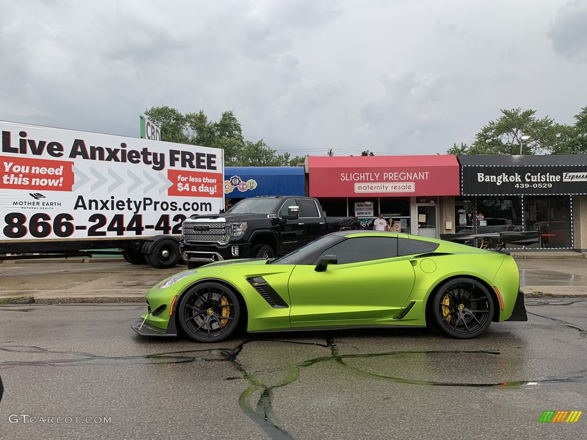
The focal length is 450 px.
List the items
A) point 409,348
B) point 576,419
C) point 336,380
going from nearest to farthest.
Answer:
point 576,419 → point 336,380 → point 409,348

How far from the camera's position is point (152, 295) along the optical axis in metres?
5.29

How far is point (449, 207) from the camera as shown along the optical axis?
19875 millimetres

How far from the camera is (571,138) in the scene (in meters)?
48.4

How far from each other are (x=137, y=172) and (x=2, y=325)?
735 centimetres

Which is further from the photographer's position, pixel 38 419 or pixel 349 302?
pixel 349 302

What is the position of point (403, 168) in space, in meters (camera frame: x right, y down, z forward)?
(4.70, -2.18, 18.97)

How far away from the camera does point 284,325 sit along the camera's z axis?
513 cm

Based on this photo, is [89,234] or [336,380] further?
[89,234]

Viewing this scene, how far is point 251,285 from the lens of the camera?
5.16 metres

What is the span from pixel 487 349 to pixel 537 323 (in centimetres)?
178

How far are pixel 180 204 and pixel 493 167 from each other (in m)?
13.1

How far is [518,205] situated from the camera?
20.0 metres

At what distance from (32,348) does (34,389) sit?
1540 mm

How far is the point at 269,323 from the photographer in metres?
5.10

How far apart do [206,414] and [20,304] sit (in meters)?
6.54

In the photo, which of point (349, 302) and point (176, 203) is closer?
point (349, 302)

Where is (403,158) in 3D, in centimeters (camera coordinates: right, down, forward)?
(480, -266, 1939)

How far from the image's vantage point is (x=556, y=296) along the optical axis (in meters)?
8.33

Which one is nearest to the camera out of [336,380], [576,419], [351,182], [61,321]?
[576,419]

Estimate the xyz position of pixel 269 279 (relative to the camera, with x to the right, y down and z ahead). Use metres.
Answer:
(-0.28, 0.69, 5.19)

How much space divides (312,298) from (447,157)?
1641 centimetres

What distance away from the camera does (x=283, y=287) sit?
514 centimetres
